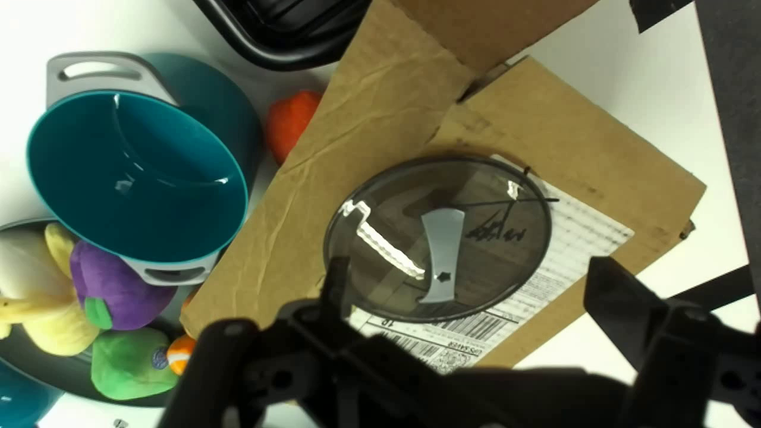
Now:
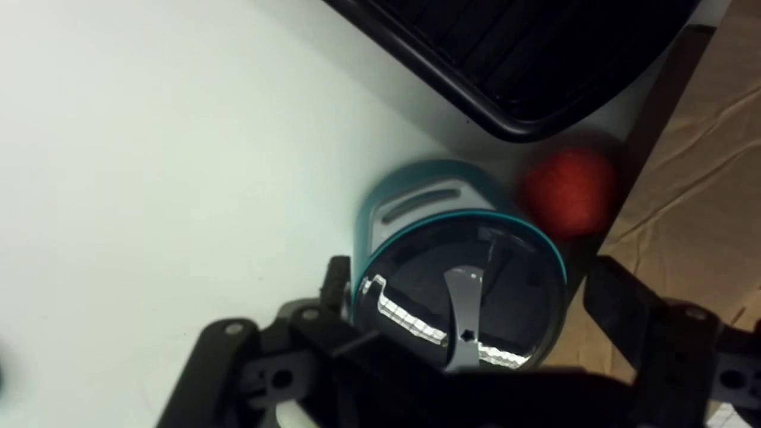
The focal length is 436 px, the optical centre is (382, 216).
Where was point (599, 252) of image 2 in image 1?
[274, 179]
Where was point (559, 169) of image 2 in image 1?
[292, 104]
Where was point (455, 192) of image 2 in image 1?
[138, 75]
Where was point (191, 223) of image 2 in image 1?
out of view
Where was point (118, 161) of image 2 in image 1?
out of view
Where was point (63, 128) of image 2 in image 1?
out of view
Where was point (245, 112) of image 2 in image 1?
out of view
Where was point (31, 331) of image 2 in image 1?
out of view
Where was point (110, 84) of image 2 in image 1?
out of view
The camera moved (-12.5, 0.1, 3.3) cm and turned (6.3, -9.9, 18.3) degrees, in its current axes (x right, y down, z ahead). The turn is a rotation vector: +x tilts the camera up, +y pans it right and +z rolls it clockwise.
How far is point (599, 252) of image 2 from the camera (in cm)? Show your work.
Match in image 1: (274, 179)
Lens distortion: small
Corrected for the turn = (274, 179) rotated by (-6.3, 9.9, -18.3) degrees = (352, 250)
Disparity in x = 352 - 599 = -247 px
Pixels from centre = 352 - 382 = -30 px
Depth = (focal length × move right - pixels from centre × move ahead) / disparity = (436 × (-12.5) - (-30) × 3.3) / (-247) = (-5450 - (-99)) / (-247) = -5351 / (-247) = 21.7 cm
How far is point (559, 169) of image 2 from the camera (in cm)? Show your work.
Match in image 1: (292, 104)
Lens distortion: small
Corrected for the turn = (292, 104) rotated by (-6.3, 9.9, -18.3) degrees = (347, 176)
Disparity in x = 347 - 559 = -212 px
Pixels from centre = 347 - 382 = -35 px
Depth = (focal length × move right - pixels from centre × move ahead) / disparity = (436 × (-12.5) - (-35) × 3.3) / (-212) = (-5450 - (-115.5)) / (-212) = -5334.5 / (-212) = 25.2 cm
